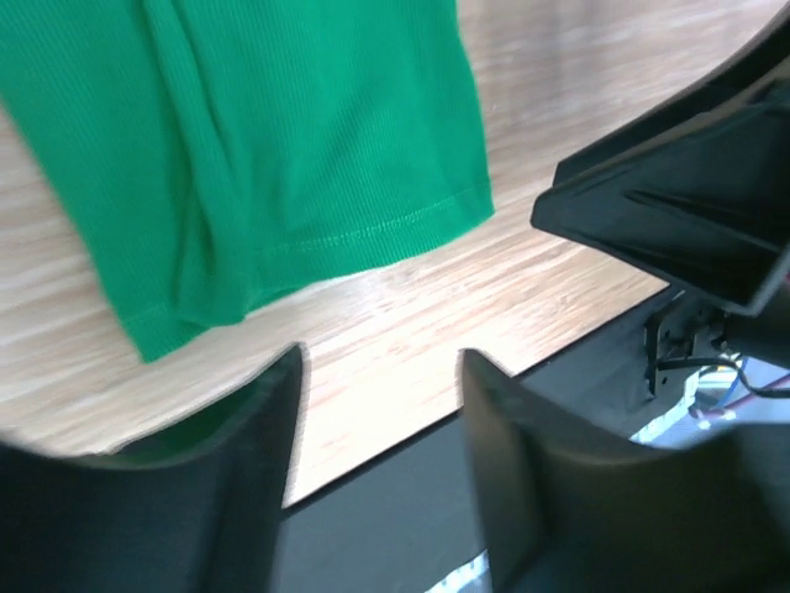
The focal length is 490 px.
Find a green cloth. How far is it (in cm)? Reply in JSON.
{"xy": [240, 153], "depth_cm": 15.0}
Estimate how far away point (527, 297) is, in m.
0.267
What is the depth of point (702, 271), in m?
0.165
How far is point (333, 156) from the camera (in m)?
0.165
